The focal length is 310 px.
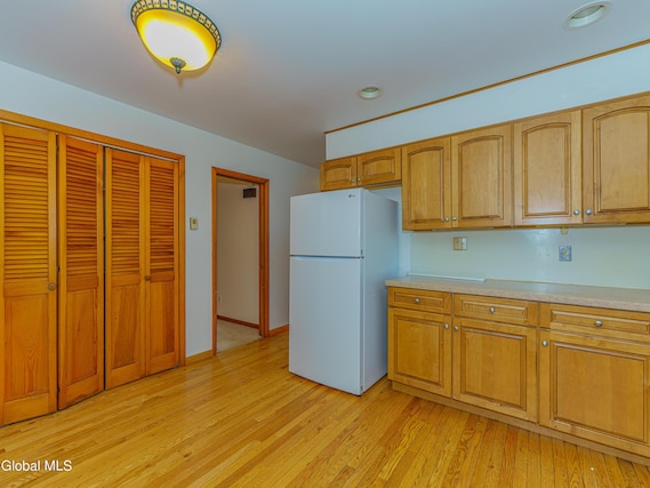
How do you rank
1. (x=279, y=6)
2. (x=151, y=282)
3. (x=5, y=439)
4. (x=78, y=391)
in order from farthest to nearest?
(x=151, y=282)
(x=78, y=391)
(x=5, y=439)
(x=279, y=6)

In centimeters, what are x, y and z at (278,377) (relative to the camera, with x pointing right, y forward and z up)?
(-43, 282, -121)

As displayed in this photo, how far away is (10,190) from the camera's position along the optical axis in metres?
2.01

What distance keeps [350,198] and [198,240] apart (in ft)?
5.46

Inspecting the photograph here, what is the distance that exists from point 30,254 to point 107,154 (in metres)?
0.92

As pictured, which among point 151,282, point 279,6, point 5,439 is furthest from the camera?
point 151,282

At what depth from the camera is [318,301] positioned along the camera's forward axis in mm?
2722

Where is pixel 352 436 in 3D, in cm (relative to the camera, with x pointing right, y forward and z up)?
(17, 198, -121)

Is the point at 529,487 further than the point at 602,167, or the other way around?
the point at 602,167

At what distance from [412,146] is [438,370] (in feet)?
5.80

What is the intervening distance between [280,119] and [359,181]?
0.92 metres

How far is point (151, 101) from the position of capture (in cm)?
253

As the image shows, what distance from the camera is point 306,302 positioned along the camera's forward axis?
280 cm

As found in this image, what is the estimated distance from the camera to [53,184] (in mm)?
2165

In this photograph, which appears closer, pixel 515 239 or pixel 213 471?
pixel 213 471

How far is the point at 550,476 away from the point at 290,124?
10.2 feet

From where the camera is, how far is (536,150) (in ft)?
6.94

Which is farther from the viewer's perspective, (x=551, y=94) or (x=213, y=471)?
(x=551, y=94)

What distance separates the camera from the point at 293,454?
181cm

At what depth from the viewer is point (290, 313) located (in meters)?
2.94

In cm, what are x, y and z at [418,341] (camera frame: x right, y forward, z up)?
(71, 240, -74)

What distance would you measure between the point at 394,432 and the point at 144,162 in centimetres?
288

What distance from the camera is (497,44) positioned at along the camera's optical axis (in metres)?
1.83
